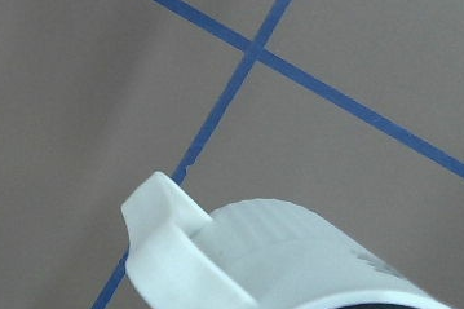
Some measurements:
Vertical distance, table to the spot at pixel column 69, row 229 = 0.0 inches
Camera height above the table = 17.8 inches
